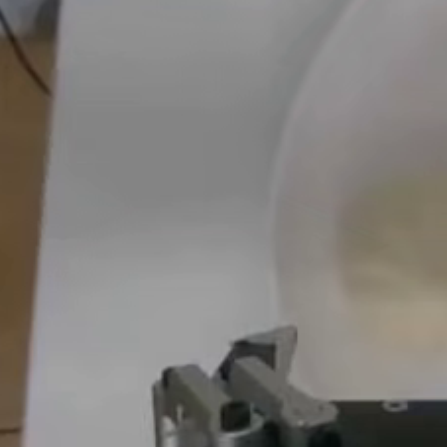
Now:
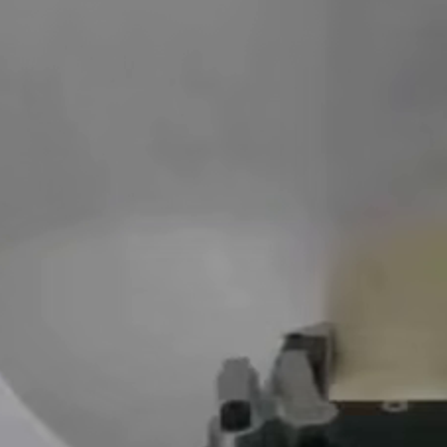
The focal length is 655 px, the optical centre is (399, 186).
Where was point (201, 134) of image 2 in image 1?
out of view
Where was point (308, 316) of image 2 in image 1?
out of view
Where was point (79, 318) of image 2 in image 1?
[354, 368]
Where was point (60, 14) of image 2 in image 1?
[379, 148]
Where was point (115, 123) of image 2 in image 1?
[403, 229]
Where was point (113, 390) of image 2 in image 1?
hidden
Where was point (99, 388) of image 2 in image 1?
hidden
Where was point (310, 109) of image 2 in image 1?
out of view
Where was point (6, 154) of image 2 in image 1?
[327, 244]
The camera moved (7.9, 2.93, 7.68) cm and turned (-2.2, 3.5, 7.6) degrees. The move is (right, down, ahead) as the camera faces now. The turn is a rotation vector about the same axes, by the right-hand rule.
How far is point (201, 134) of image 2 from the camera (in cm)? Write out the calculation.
In image 1: out of view, so can't triangulate
Estimated depth ≈ 22.1 cm
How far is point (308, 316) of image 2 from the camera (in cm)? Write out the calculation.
In image 1: out of view, so can't triangulate
Estimated depth ≈ 23.5 cm
